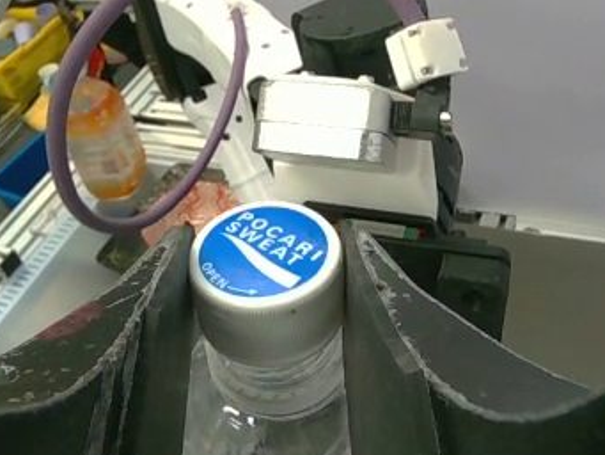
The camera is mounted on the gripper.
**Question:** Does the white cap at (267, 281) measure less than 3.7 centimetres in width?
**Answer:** Yes.

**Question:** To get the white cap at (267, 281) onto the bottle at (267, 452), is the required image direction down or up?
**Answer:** Down.

